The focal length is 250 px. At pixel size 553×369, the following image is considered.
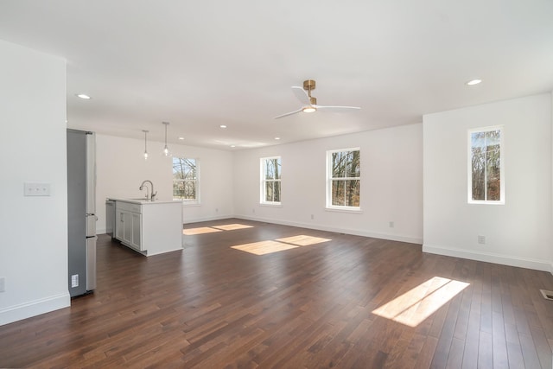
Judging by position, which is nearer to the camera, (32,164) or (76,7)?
(76,7)

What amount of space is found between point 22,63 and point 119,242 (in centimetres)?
396

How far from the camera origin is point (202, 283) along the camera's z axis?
3115 millimetres

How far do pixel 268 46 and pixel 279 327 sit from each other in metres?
2.50

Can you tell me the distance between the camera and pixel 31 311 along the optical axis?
7.59ft

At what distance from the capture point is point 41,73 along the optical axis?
241 cm

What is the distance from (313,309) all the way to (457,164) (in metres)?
3.57

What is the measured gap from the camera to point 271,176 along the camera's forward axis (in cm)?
839

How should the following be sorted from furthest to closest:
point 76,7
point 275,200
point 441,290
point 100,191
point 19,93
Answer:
1. point 275,200
2. point 100,191
3. point 441,290
4. point 19,93
5. point 76,7

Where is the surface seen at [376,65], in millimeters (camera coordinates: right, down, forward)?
(1053, -1258, 2660)

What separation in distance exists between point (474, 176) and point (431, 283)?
2.16m

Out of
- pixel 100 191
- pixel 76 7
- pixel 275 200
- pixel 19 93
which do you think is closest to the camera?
pixel 76 7

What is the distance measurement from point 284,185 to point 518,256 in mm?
5360

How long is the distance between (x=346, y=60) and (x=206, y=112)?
267 centimetres

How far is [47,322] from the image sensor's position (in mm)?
2230

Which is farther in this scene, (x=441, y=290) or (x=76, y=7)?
(x=441, y=290)

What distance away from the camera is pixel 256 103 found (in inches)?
153

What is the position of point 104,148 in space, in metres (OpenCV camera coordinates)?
(-4.33, -0.92, 6.37)

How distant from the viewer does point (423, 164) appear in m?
4.57

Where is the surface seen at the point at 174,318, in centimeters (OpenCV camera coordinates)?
(-93, 122, 230)

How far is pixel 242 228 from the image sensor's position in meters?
7.09

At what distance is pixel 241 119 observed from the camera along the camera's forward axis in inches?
191

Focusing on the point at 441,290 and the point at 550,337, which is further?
the point at 441,290
